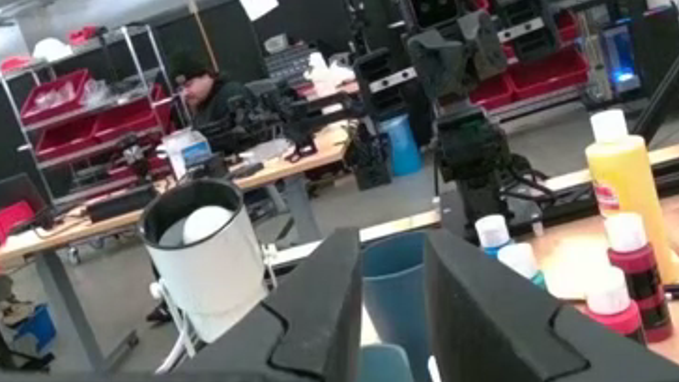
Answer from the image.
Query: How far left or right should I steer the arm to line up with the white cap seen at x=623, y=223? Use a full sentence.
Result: Centering the tool tip on the white cap seen at x=623, y=223 calls for a sideways translation of 0.204m to the right.
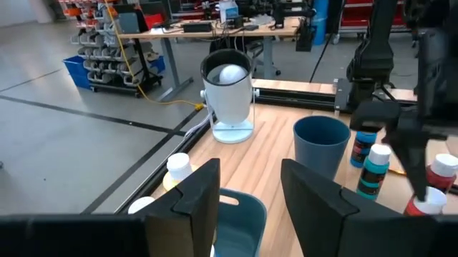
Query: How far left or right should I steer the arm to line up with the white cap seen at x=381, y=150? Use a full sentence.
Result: Centering the tool tip on the white cap seen at x=381, y=150 calls for a sideways translation of 0.213m to the right.
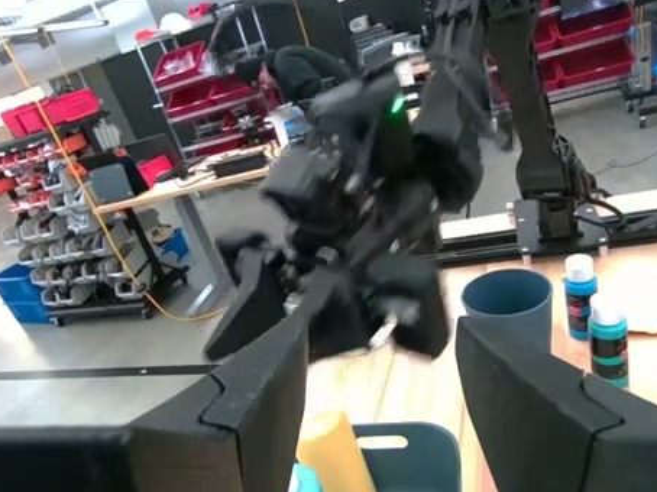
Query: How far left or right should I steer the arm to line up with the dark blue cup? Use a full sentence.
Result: Centering the tool tip on the dark blue cup calls for a sideways translation of 0.159m to the right.
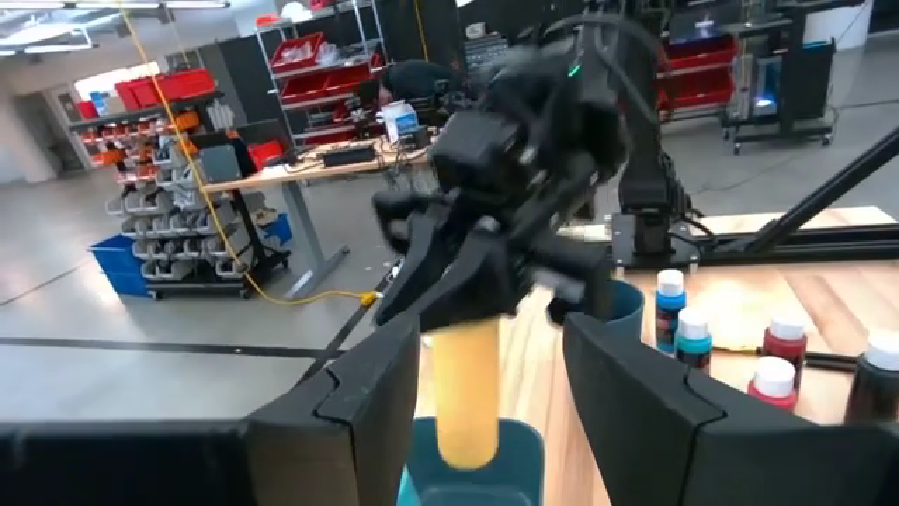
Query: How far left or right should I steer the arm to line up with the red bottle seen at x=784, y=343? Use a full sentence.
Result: Centering the tool tip on the red bottle seen at x=784, y=343 calls for a sideways translation of 0.297m to the right.
